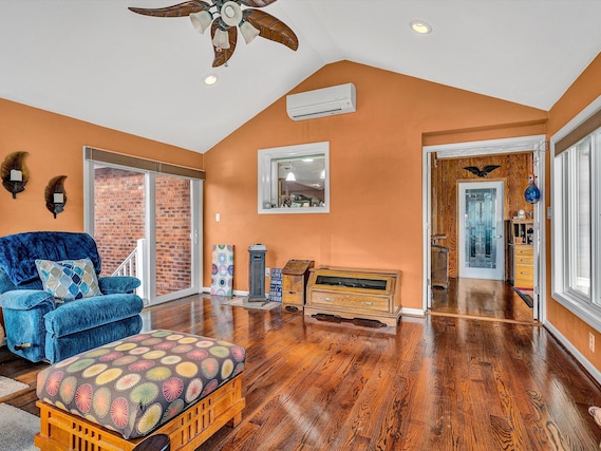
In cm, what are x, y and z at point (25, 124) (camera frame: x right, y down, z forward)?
(-278, -103, 334)

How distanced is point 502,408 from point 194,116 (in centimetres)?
455

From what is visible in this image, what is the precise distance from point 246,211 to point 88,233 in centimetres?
215

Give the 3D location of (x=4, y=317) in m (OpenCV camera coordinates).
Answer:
(-2.47, 0.77, 2.76)

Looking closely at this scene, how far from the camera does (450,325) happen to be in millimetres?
3730

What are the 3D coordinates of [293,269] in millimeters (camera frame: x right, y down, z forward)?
(-102, 606, 4516)

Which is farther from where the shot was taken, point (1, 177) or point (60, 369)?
point (1, 177)

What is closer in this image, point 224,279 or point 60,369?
point 60,369

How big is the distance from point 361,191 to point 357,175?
0.22 metres

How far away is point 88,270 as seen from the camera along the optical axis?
318 centimetres

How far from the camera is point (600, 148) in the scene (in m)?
2.55

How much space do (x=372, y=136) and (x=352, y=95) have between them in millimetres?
586

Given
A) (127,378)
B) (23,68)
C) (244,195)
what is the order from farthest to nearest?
(244,195) → (23,68) → (127,378)

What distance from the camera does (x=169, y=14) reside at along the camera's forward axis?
2.31m

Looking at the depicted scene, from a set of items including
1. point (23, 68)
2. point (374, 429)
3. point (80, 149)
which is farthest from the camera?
point (80, 149)

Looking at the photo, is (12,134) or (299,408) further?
(12,134)

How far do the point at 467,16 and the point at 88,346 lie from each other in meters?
3.96

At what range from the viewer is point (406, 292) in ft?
13.7

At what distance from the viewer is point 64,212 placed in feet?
12.1

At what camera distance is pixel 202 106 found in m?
4.41

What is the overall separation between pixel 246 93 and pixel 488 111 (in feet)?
9.89

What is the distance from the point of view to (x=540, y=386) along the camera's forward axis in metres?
2.32

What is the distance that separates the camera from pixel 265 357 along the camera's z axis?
285cm
